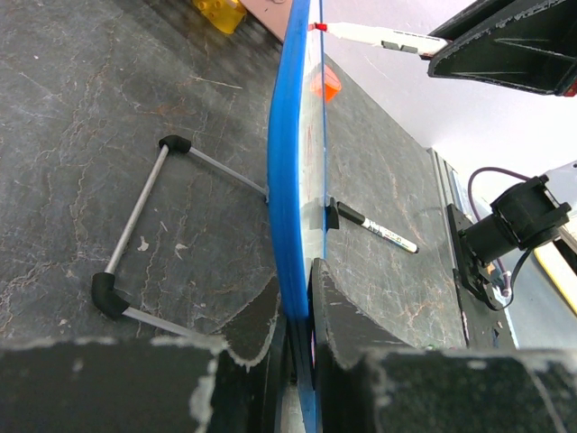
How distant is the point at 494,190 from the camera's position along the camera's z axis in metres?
0.882

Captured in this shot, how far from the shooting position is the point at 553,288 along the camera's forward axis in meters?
0.824

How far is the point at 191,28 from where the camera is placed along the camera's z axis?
17.34 inches

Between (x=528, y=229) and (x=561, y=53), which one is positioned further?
(x=528, y=229)

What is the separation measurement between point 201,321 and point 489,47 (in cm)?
23.2

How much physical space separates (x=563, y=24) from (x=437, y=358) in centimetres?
25.2

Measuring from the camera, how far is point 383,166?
23.22 inches

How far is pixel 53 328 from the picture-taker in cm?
18.8

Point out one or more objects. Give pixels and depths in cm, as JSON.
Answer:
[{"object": "marker", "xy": [370, 34], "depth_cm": 20.8}]

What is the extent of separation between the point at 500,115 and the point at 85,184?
0.800 m

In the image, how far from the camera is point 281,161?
8.0 centimetres

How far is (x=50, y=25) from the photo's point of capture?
30.2 centimetres

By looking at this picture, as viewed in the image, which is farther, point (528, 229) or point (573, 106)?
point (573, 106)

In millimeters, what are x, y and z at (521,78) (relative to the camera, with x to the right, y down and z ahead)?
(143, -85, 231)

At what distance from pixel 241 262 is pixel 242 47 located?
328mm

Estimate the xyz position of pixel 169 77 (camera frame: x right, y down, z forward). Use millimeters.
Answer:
(-108, -127, 362)

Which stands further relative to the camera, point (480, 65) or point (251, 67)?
point (251, 67)

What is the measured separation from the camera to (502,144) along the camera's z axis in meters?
0.818
